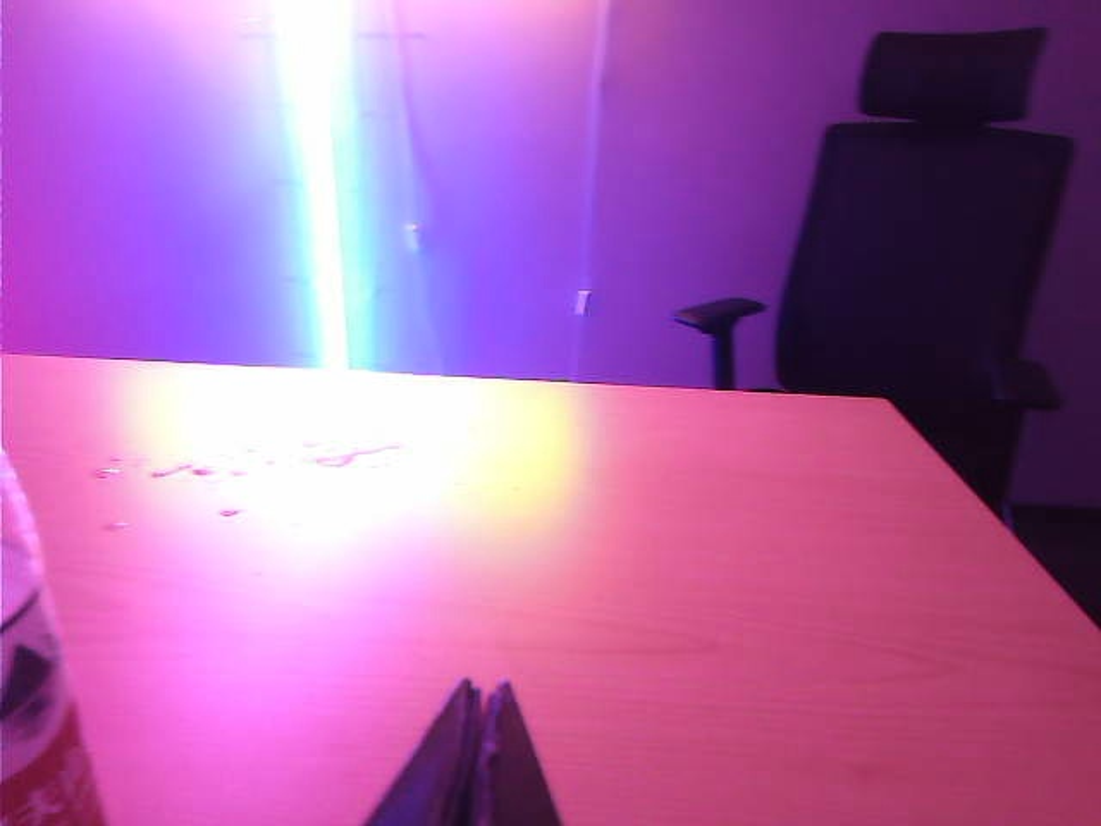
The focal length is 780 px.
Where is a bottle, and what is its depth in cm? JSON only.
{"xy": [35, 689], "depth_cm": 19.9}
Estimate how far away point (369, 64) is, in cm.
167.5
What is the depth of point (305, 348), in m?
1.92
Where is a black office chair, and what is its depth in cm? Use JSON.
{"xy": [928, 241], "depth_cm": 134.4}
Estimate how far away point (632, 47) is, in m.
1.64
